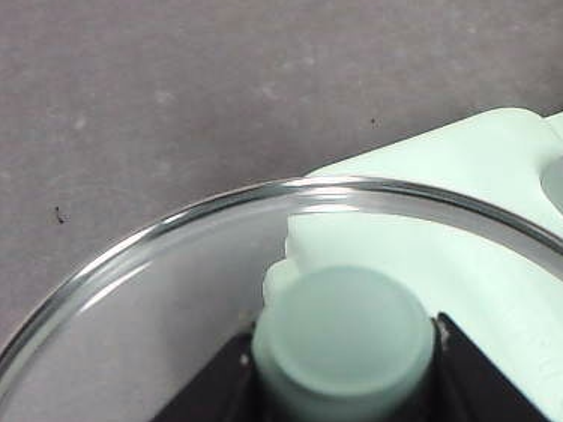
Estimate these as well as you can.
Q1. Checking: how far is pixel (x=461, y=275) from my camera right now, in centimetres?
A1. 17.6

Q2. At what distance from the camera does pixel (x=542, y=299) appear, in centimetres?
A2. 17.0

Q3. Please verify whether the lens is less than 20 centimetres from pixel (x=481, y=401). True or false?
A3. True.

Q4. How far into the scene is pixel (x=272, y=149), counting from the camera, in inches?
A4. 19.8

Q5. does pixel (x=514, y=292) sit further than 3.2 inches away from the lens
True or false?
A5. True.

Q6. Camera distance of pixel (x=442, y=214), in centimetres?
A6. 18.1

